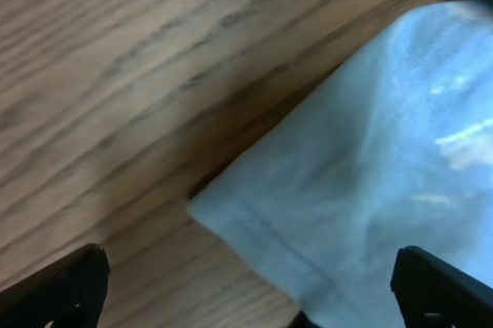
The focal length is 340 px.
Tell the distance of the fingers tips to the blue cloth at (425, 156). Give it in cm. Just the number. 7.4
